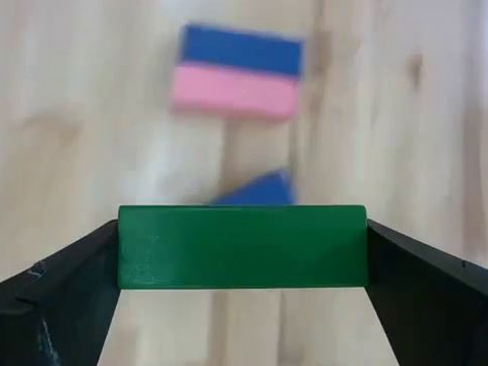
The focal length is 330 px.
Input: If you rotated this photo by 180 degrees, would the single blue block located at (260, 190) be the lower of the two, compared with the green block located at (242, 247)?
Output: Yes.
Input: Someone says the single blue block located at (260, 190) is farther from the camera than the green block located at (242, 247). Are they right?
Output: Yes.
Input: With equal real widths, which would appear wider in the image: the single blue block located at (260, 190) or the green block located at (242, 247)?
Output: The green block.
